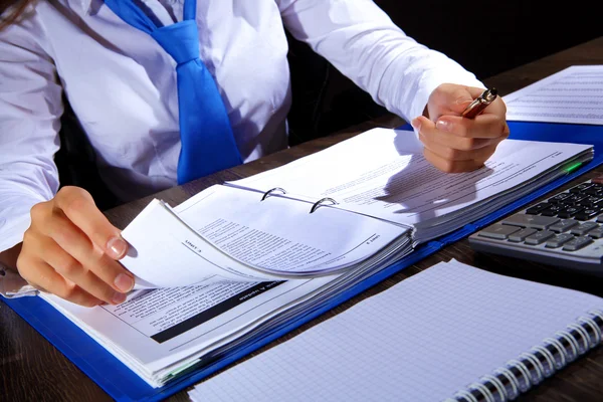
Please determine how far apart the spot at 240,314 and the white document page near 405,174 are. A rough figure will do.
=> 0.27 m
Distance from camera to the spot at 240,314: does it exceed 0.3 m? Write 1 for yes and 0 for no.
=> 1
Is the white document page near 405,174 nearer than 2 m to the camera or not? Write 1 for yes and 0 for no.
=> 1
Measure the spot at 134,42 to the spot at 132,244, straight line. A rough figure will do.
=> 0.50 m
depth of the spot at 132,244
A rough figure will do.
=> 0.71 m
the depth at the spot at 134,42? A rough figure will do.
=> 1.14 m
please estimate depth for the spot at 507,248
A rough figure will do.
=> 0.71 m
